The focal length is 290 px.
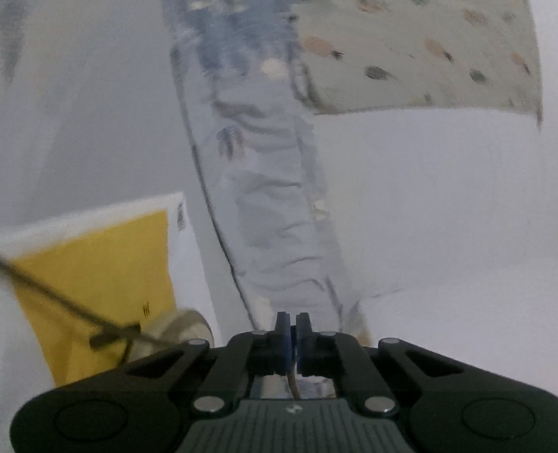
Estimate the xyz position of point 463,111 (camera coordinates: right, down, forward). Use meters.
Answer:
(0.939, -0.623, 1.198)

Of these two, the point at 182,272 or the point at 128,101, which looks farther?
the point at 182,272

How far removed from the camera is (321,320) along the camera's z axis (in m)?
0.974

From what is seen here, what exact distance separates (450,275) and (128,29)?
196.0cm

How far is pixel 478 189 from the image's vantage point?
4.558 feet

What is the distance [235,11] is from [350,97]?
2.302 ft

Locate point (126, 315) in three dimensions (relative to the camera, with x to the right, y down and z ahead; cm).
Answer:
(-13.6, 7.5, 22.2)

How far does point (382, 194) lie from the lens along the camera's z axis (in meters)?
1.400

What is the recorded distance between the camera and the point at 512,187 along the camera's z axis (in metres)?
1.376

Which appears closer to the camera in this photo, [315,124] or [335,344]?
[335,344]

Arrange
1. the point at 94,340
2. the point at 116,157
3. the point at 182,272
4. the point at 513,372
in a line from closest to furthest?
the point at 94,340 < the point at 116,157 < the point at 182,272 < the point at 513,372

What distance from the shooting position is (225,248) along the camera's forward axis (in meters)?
0.602

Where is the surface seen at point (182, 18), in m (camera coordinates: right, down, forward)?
(-0.194, -0.413, 0.437)

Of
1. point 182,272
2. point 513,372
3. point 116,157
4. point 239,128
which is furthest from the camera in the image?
point 513,372

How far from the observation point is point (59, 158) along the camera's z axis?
165mm

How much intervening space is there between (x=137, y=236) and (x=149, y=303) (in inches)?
2.86

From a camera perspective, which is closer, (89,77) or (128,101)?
(89,77)

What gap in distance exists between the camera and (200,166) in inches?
20.02

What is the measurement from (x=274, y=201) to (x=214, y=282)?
38.2cm

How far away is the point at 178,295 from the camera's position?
32.2cm

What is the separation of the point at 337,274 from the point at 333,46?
3.319 ft

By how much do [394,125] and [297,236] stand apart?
2.583 ft

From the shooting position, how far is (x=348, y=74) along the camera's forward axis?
1143 mm
